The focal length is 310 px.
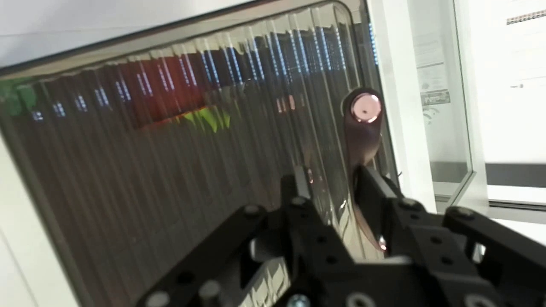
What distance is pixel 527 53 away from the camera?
262.8 centimetres

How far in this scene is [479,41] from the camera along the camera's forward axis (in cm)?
285.4

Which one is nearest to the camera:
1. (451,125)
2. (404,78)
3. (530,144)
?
(404,78)

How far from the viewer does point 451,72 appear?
145.2cm

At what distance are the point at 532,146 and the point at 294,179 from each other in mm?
3474

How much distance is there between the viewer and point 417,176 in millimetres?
981

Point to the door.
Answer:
(170,178)

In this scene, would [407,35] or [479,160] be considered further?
[479,160]

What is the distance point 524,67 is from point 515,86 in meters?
0.166

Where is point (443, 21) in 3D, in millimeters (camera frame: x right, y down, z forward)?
(769, -600, 1412)

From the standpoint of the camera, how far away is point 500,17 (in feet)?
8.844

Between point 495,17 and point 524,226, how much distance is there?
202.2 centimetres

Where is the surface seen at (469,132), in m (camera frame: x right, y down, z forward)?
(0.927, -0.101, 1.483)

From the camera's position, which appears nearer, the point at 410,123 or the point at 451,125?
the point at 410,123

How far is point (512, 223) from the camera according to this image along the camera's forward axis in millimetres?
1635

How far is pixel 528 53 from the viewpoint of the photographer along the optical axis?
262.4 cm

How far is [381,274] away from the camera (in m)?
0.091

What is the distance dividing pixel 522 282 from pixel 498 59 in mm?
3426
